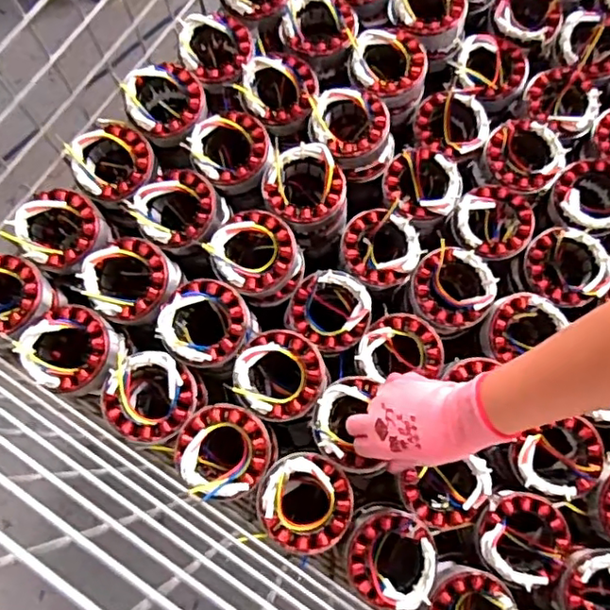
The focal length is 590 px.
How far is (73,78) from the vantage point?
579mm

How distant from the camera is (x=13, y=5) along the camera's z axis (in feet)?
1.610

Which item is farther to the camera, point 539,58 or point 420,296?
point 539,58

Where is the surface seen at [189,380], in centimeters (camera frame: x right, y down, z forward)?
(-11.3, 7.4, 58.2)

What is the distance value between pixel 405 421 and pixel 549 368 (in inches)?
5.47

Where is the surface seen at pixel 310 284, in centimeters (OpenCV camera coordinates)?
(0.6, -2.2, 64.0)

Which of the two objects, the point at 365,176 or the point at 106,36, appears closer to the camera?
the point at 106,36

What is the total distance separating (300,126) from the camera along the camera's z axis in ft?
2.190

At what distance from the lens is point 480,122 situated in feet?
2.265

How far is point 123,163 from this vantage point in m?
0.679

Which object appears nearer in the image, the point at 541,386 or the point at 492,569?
the point at 541,386

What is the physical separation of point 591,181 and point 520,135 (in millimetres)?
97

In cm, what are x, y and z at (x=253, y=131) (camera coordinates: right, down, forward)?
(-5.6, -18.9, 65.0)

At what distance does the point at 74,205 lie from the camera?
623mm

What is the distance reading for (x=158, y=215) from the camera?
0.632 metres

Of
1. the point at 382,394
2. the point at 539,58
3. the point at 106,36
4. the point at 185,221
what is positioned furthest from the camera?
the point at 539,58

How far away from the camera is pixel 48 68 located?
553 mm

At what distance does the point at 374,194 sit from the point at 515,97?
202 millimetres

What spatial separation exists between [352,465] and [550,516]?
0.200 m

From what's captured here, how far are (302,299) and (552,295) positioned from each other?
27.0cm

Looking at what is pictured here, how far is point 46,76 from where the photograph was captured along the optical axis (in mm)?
558

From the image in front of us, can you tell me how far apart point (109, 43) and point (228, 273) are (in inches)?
10.12

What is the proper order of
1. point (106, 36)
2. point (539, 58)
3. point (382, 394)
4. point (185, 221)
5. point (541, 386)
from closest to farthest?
point (541, 386) < point (382, 394) < point (106, 36) < point (185, 221) < point (539, 58)
